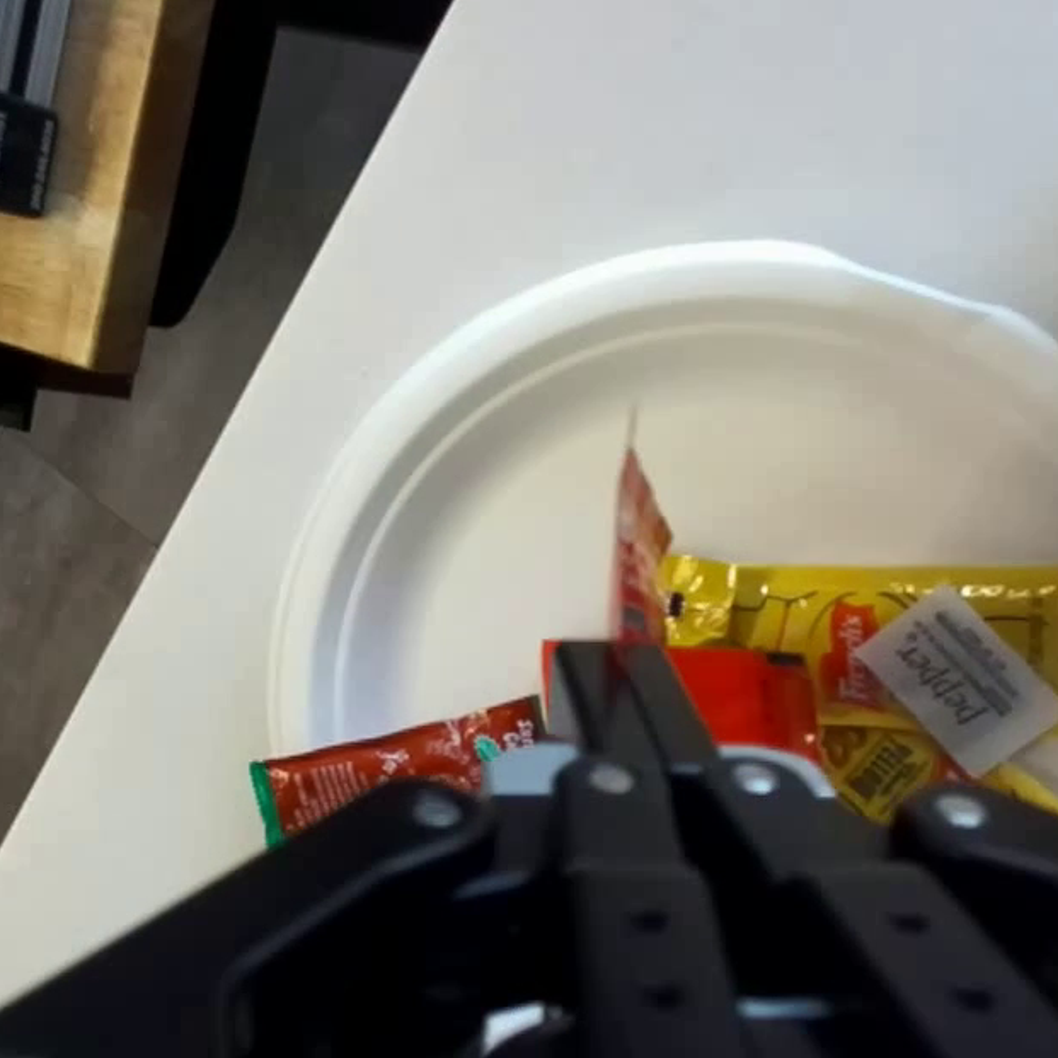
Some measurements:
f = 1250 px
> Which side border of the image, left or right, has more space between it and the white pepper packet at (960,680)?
left
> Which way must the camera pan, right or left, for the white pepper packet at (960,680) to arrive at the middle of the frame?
right
